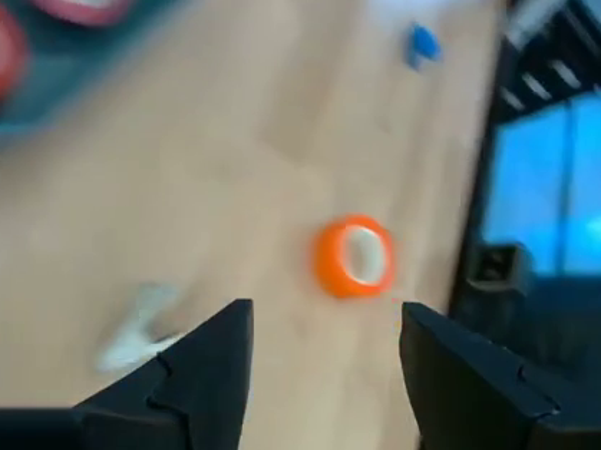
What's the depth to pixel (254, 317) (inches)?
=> 12.1 inches
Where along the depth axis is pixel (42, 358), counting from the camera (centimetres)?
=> 23.0 centimetres
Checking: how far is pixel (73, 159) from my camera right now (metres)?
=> 0.258 metres
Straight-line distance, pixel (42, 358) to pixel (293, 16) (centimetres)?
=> 30.7 centimetres
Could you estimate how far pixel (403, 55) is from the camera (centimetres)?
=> 45.6 centimetres
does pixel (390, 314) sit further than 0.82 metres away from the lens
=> nope
